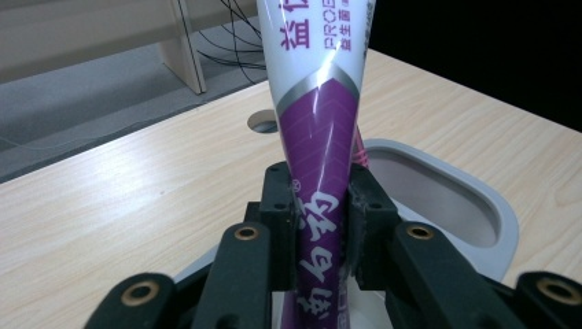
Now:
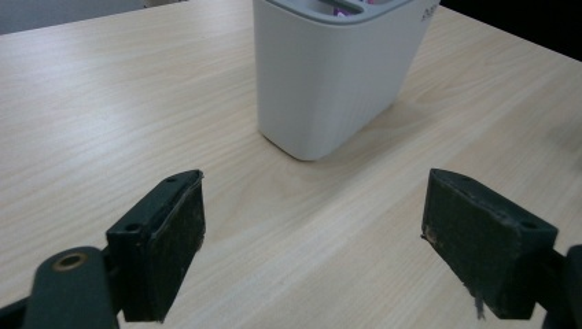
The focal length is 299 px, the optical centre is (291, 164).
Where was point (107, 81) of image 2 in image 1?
[14, 303]
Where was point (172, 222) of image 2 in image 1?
on the gripper
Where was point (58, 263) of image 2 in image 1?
on the gripper
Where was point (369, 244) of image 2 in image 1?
out of view
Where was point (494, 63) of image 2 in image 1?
[572, 198]
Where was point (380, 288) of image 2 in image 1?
out of view
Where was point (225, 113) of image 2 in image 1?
out of view
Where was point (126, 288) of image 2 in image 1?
on the gripper
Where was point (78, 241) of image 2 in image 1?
out of view
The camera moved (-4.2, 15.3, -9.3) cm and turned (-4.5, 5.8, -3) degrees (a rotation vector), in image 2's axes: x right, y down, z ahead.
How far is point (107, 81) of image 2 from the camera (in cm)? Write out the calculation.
Match in image 1: (14, 303)
Lens distortion: small
With the camera's turn undone = (14, 303) rotated by (4.5, -5.8, 3) degrees = (-45, 272)
Parallax in y = 272 - 81 = 191 px
Pixels from centre = 272 - 164 = 108 px
Depth = (focal length * move down - pixels from centre * move ahead) / parallax = (299 * 15.3 - 108 * (-9.3)) / 191 = (4574.7 - (-1004.4)) / 191 = 5579.1 / 191 = 29.2 cm
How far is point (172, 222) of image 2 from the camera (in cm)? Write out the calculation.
Match in image 1: it moves with the camera, so can't triangulate
Estimated depth: about 7.5 cm
